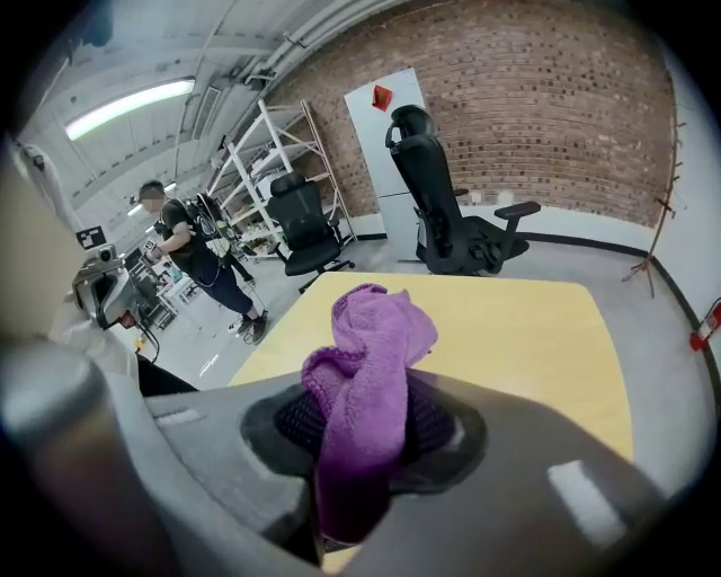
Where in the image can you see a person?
[192, 254]

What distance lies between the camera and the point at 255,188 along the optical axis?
1876 millimetres

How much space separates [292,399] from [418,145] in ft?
2.200

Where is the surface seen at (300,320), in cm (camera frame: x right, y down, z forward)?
(-13.1, 7.2, 32.6)

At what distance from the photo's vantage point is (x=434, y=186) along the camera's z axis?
53.4 centimetres

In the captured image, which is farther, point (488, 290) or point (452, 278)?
point (452, 278)

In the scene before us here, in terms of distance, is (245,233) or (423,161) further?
(245,233)

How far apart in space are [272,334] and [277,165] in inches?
98.64

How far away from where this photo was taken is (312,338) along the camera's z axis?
0.914ft

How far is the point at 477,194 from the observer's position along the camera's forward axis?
4.297ft

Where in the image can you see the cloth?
(365, 361)

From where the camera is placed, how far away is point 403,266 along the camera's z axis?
157.2 centimetres

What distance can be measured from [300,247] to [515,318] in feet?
5.432

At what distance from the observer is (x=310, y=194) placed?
4.449 feet

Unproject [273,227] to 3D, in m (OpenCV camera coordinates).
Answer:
(-1.315, -0.833, 2.187)

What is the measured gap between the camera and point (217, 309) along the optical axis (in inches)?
88.20

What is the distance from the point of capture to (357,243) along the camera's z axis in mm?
2290

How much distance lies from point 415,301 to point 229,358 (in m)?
1.946

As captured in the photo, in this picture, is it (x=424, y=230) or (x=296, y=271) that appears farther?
(x=296, y=271)
